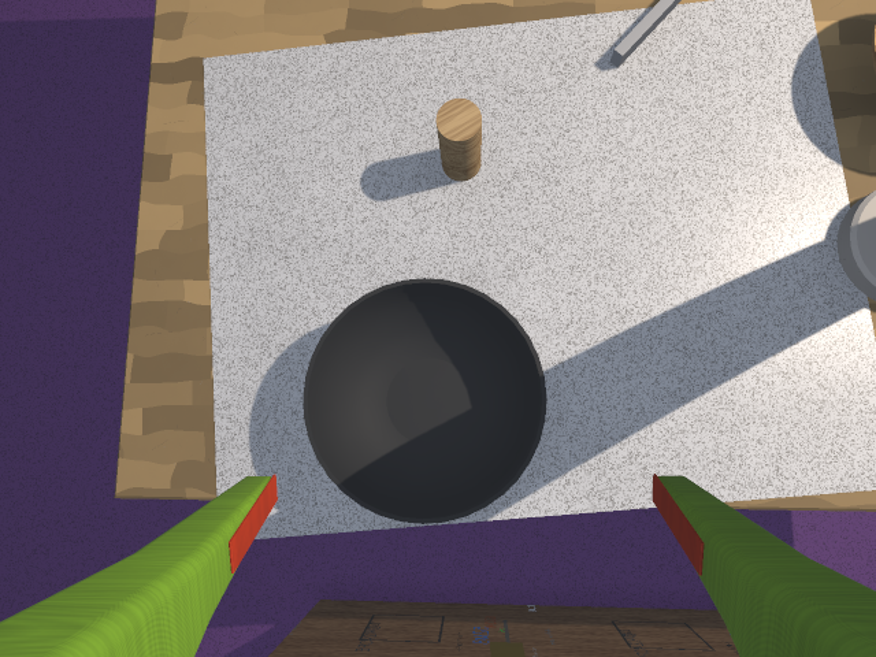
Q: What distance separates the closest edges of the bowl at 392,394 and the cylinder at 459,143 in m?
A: 0.092 m.
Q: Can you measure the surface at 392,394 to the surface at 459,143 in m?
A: 0.185 m.
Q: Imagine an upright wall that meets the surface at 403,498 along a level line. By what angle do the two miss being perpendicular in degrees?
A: 62°.
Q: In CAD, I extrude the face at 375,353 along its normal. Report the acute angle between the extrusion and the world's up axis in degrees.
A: 39°.
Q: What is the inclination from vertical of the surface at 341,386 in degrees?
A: 39°.
